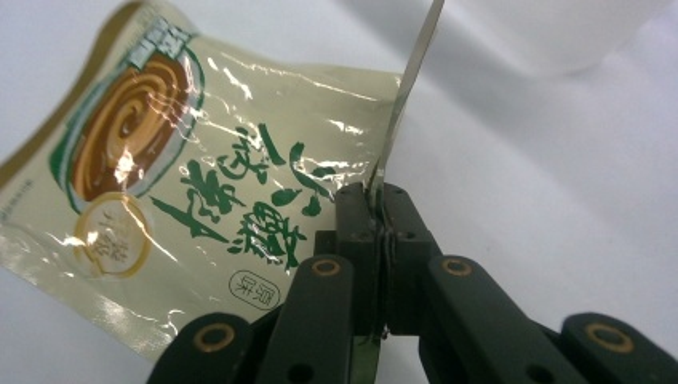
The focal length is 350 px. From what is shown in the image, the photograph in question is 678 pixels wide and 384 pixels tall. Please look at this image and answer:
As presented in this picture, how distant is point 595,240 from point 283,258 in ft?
0.38

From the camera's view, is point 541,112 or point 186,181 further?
point 541,112

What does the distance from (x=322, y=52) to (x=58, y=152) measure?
0.11 metres

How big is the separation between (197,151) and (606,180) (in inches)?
6.15

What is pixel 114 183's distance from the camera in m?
0.12

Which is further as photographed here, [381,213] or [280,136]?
[280,136]

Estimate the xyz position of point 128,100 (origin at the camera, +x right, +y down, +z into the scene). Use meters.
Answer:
(-0.077, -0.034, 0.127)

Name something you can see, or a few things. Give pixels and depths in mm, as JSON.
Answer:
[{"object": "packet", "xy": [199, 184], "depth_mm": 123}]

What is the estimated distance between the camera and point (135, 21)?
0.14 m

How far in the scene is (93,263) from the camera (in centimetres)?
11.9

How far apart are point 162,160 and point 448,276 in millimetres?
104

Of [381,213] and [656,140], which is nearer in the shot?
[381,213]

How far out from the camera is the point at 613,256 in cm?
12.6

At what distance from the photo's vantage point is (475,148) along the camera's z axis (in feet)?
0.46

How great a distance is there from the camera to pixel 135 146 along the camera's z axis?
0.12 metres

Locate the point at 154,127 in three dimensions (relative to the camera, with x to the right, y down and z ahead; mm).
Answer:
(-66, -23, 124)

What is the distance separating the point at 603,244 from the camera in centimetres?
12.7

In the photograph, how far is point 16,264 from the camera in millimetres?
124
